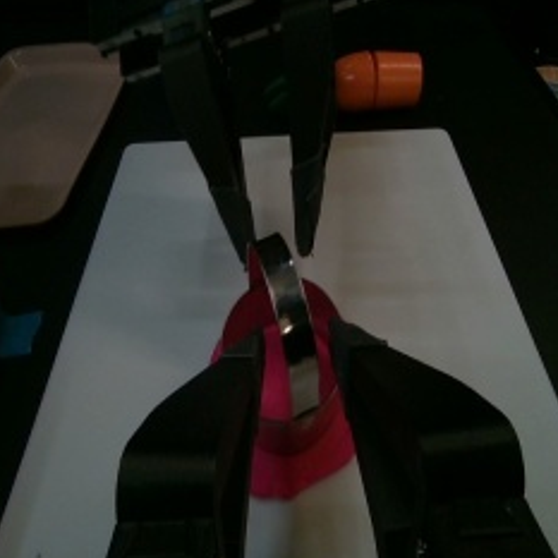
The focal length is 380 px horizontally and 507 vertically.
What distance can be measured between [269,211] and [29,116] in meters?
0.250

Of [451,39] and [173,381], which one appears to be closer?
[173,381]

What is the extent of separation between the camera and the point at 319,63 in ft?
0.477

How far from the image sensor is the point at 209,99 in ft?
0.496

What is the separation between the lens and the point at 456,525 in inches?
2.66

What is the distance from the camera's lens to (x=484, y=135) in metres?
0.304

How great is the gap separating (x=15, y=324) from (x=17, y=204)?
3.62 inches

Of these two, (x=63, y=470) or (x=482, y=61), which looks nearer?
(x=63, y=470)

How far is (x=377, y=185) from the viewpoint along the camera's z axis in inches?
10.80

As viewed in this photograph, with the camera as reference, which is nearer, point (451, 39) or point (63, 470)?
point (63, 470)

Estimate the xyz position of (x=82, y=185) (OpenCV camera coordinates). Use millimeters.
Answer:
(-152, -54, 290)

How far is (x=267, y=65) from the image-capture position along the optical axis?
1.221 ft

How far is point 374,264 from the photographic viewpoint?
23.7cm

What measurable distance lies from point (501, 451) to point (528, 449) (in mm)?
135

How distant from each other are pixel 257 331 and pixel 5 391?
0.160 metres

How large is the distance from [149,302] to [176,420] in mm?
155

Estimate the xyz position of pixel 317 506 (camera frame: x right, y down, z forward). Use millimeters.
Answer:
(17, 76, 166)

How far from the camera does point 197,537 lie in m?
0.069

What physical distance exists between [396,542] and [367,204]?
0.632 ft

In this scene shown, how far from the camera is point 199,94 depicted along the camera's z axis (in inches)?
5.94

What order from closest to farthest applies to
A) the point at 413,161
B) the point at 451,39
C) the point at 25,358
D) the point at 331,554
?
1. the point at 331,554
2. the point at 25,358
3. the point at 413,161
4. the point at 451,39

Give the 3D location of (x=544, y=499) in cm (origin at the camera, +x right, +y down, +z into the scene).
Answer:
(11.9, 7.4, 16.4)

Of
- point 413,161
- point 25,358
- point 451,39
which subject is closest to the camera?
point 25,358
